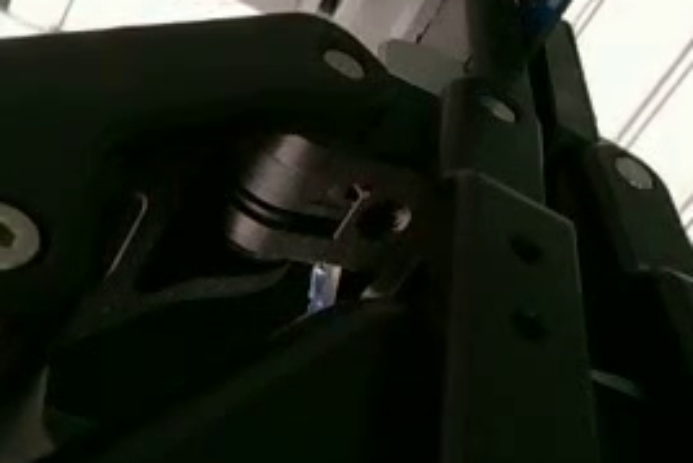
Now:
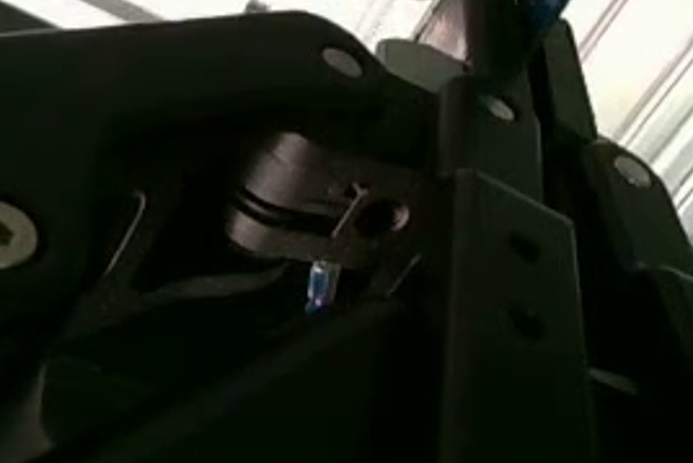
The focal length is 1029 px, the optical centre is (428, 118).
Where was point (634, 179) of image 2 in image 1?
on the gripper
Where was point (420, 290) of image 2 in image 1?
on the gripper
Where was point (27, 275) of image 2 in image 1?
on the gripper
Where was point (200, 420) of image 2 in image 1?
on the gripper
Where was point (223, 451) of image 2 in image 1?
on the gripper
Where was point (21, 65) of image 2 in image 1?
on the gripper
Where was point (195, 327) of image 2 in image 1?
on the gripper
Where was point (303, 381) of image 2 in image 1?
on the gripper
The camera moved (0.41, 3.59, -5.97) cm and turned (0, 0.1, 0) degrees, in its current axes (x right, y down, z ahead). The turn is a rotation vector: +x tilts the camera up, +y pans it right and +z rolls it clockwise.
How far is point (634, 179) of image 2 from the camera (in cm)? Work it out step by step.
Match in image 1: it moves with the camera, so can't triangulate
Estimated depth ≈ 13.2 cm
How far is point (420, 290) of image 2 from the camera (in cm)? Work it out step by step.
Match in image 1: it moves with the camera, so can't triangulate
Estimated depth ≈ 9.5 cm
